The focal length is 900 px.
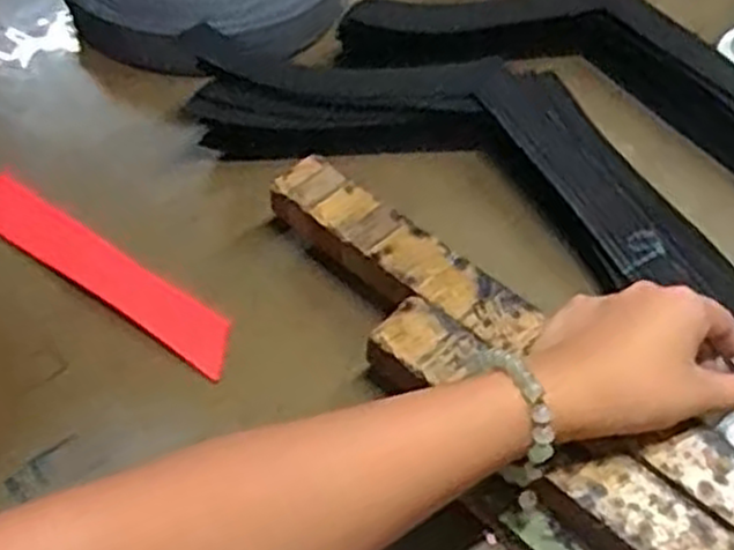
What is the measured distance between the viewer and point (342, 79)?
60.1cm

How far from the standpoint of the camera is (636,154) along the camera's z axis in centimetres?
58.5

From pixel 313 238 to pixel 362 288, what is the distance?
40 millimetres

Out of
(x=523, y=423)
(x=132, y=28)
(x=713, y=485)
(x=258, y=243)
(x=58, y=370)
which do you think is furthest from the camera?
(x=132, y=28)

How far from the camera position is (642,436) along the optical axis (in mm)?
413

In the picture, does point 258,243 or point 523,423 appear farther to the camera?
point 258,243

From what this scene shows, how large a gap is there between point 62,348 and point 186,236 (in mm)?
111

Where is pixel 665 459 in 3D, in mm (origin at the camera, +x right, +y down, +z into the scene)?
(137, 84, 408)

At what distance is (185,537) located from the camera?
294mm

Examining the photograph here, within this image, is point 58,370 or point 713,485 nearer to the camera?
point 713,485

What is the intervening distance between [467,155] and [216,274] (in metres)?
0.179

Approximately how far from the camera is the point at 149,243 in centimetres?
56.5

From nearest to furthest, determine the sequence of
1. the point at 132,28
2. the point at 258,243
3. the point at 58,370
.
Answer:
the point at 58,370 < the point at 258,243 < the point at 132,28

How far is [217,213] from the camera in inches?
22.03

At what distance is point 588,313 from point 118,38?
420mm

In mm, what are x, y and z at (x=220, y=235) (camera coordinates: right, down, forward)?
(-90, -24, 552)

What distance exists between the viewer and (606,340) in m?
0.402

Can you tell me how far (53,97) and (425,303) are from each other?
37.4 centimetres

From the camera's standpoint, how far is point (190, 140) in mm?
594

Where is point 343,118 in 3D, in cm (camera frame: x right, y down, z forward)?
(-1.5, -10.3, 59.3)

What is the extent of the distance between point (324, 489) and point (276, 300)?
0.217 meters

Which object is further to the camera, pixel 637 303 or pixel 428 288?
pixel 428 288

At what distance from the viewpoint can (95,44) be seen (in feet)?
2.217
